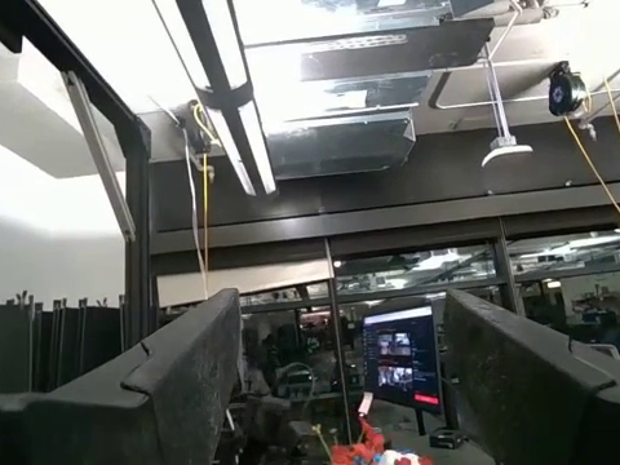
does the camera sit more than 5.6 m from the point at column 296, row 212
A: Yes B: No

B

How much further from the lens than the point at column 448, row 326 is the point at column 1, row 230?
A: 1.72 m B: 2.44 m

B

What is the Euclidean distance between the point at column 296, row 212 and the point at column 448, row 326?
A: 2.41 m B: 3.59 m C: 1.62 m D: 5.35 m

B

Estimate depth: the point at column 181, row 84.
A: 0.85 m B: 1.28 m C: 1.95 m D: 2.97 m

D

What's the camera depth reading for the point at column 12, row 375?
A: 1.25 m B: 2.16 m

B

What distance separates the point at column 522, row 291 from the camera?
A: 12.34 m B: 3.67 m C: 6.73 m

B

What is the depth value of the point at column 268, row 330?
A: 13.43 m B: 3.66 m C: 7.01 m D: 1.91 m

B

